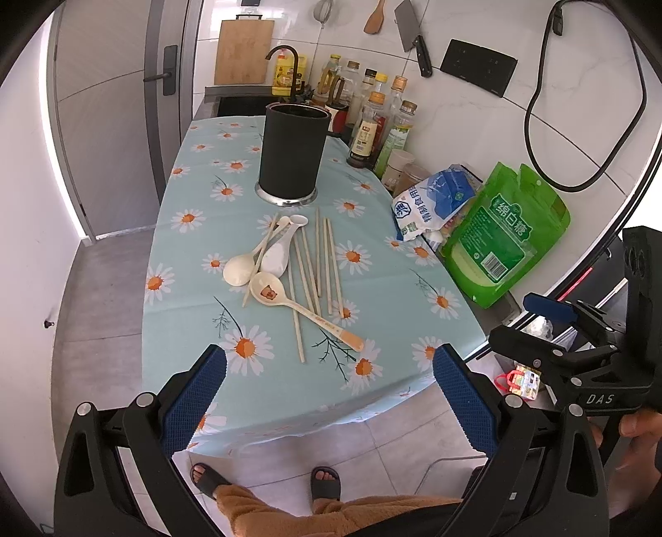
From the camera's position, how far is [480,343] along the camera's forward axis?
1.132 feet

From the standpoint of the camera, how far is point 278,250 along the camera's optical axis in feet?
1.10

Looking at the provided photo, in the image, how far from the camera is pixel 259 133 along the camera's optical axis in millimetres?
636

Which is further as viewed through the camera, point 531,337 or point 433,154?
point 433,154

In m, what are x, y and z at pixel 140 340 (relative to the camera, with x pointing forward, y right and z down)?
(1.005, -0.984, 0.328)

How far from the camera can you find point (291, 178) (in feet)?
1.32

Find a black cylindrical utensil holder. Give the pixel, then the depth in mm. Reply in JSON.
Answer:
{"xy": [293, 155], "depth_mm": 370}

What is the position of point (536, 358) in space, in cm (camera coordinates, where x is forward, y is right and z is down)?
(10.5, 11.6, 4.7)

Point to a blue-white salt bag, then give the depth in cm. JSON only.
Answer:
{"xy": [430, 203], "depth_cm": 43.8}

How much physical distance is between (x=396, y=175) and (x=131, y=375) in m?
1.37

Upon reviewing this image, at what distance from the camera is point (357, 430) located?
1.00 meters

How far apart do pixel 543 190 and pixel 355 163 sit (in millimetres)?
440

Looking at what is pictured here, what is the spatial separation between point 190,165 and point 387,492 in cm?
138.2

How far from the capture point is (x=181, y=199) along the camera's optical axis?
39.1cm

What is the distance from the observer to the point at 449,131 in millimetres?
423

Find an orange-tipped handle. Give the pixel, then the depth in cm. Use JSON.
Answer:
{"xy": [306, 308], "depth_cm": 31.5}

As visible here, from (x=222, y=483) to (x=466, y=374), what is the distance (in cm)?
107.4

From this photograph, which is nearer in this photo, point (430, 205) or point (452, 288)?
point (452, 288)

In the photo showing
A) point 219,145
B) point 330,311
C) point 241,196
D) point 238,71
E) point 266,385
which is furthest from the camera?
point 238,71

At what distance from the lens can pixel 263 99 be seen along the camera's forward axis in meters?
1.00

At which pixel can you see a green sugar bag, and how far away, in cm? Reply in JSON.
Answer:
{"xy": [503, 236], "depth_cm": 32.9}

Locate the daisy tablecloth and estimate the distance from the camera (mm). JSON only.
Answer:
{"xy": [389, 314], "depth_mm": 337}
